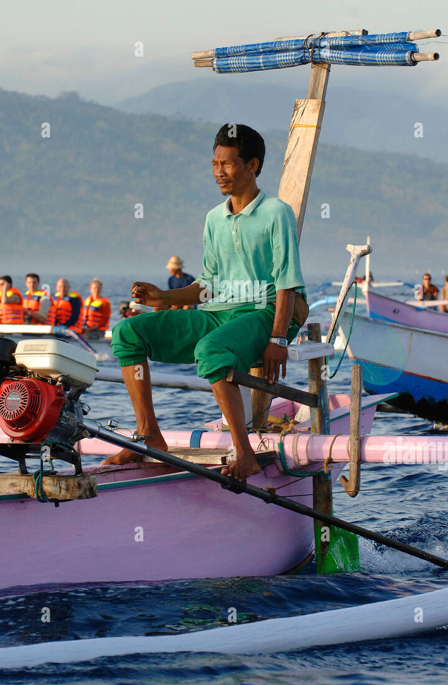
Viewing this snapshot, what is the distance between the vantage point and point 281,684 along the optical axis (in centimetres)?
496

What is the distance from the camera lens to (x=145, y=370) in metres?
6.17

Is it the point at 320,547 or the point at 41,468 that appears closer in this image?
the point at 41,468

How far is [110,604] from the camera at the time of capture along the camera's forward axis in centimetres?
593

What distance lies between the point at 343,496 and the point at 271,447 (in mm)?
3668

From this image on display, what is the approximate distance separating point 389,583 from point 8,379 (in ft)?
10.7

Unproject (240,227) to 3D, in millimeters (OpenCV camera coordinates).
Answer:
(107, -730, 6094)

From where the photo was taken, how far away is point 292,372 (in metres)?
26.8

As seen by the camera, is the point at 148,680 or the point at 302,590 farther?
the point at 302,590

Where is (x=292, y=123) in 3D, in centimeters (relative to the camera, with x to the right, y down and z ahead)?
(53, -169, 735)

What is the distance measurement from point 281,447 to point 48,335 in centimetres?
1306

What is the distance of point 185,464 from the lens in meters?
5.73

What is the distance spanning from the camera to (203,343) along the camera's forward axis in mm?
5812

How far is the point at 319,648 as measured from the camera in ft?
17.7

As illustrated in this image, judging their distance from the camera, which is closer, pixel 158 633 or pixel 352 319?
pixel 158 633

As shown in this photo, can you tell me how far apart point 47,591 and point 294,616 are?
1.56 m

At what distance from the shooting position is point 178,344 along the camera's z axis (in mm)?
6235

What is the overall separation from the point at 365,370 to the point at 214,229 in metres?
1.64

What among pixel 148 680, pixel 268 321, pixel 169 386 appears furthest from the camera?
pixel 169 386

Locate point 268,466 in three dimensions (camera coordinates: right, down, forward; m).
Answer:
(0.30, 0.84, 6.52)

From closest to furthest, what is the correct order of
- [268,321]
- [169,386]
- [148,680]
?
[148,680], [268,321], [169,386]

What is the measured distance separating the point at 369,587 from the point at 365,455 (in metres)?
1.00

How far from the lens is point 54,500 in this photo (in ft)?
17.2
